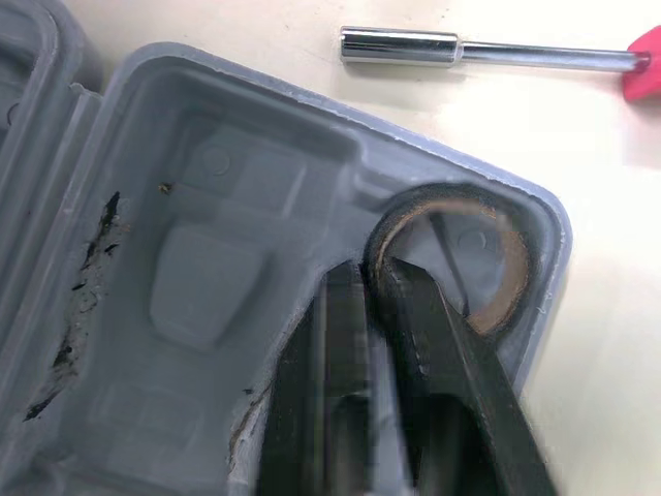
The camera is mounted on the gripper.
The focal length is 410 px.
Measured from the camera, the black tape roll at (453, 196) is 9.3 cm away.
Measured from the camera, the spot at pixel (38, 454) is 10.2 cm away.
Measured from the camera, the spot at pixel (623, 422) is 12.3 cm away.
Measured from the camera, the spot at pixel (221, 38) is 11.0 cm away.
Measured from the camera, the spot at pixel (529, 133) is 11.5 cm away.
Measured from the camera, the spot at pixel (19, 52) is 9.3 cm away.
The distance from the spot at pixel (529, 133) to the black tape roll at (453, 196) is 4.1 cm.
